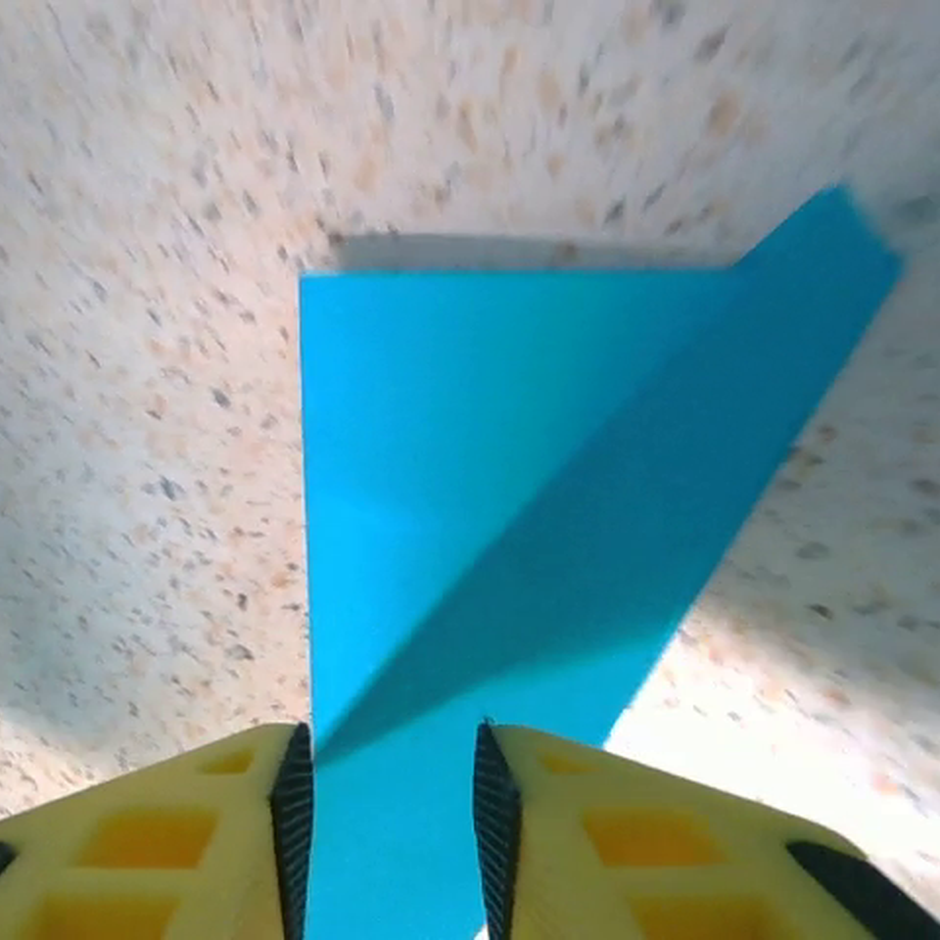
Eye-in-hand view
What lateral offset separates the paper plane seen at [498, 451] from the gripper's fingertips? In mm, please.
16 right
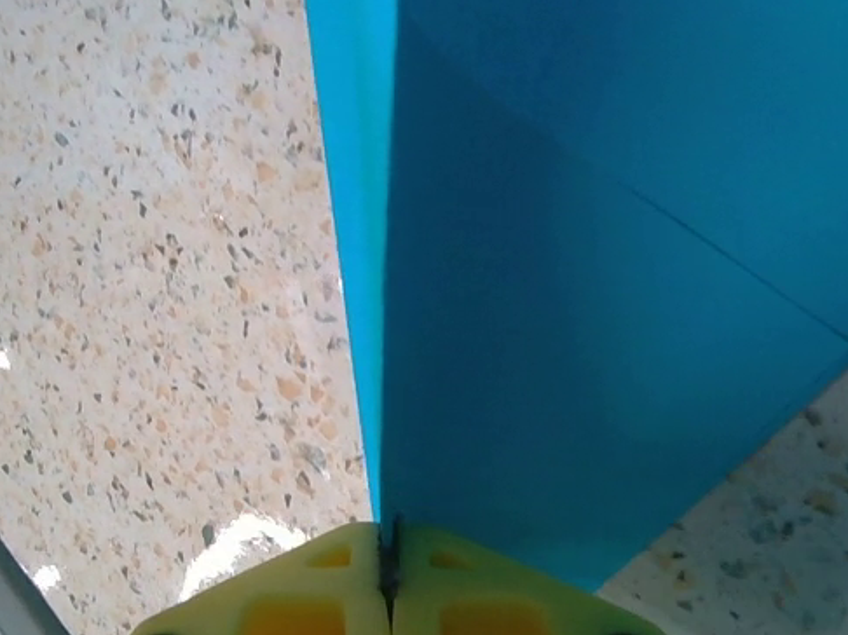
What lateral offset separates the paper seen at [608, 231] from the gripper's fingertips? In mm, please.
27 right
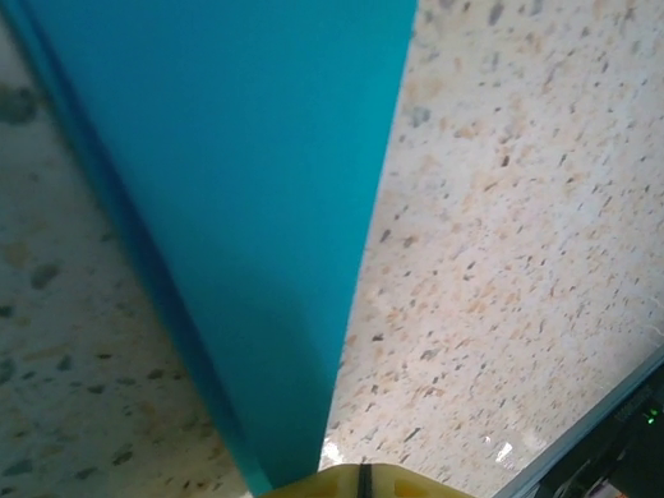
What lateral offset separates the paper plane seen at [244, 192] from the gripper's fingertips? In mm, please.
14 left
